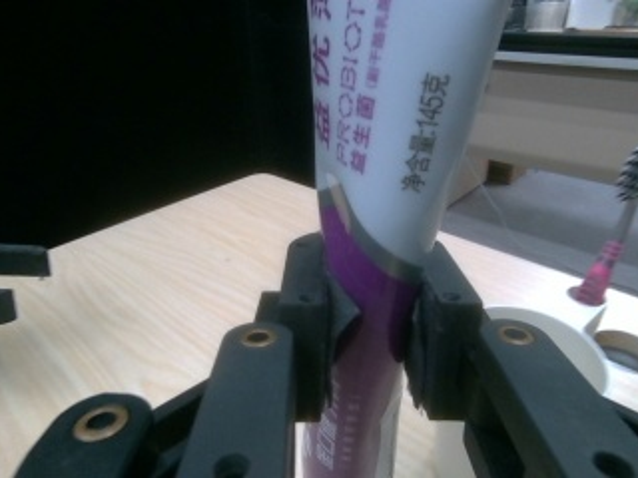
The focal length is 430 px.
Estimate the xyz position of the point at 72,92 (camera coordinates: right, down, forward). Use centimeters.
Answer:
(-59.0, -35.2, 103.8)

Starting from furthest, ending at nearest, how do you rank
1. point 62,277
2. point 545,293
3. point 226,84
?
1. point 226,84
2. point 62,277
3. point 545,293

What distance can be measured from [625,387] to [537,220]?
1666 mm

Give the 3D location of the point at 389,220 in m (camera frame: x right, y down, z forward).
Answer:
(0.012, -0.003, 0.071)

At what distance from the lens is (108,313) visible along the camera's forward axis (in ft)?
1.341

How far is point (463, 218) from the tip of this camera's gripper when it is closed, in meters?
1.844

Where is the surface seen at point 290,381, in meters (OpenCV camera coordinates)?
(-0.004, 0.020, 0.060)

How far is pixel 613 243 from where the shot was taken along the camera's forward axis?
23.3 cm

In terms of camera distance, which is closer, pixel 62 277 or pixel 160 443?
pixel 160 443

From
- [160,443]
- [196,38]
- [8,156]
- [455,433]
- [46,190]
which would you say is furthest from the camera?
[196,38]

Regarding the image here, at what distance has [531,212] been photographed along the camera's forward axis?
6.125 feet

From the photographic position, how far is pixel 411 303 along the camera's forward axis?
0.083 meters

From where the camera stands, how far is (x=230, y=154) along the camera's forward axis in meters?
1.562

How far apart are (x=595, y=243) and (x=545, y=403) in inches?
73.84

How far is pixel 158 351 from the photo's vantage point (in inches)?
14.24

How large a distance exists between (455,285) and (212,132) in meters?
1.485

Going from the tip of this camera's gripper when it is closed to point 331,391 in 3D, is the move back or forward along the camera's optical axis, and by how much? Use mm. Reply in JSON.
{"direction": "back", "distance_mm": 20}

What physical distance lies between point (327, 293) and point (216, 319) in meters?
0.330

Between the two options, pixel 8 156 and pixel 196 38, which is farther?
pixel 196 38

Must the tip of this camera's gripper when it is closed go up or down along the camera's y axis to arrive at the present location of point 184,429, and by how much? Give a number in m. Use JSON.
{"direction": "down", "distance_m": 0.023}

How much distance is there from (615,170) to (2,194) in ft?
5.505

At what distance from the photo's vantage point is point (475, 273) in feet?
1.440

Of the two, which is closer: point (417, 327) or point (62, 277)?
point (417, 327)

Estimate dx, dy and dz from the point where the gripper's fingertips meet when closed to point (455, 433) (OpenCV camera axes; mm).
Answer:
(59, 92, 105)

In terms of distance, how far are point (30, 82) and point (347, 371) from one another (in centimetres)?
113.8

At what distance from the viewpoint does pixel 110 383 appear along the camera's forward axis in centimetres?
33.4

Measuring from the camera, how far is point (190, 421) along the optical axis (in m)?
0.068
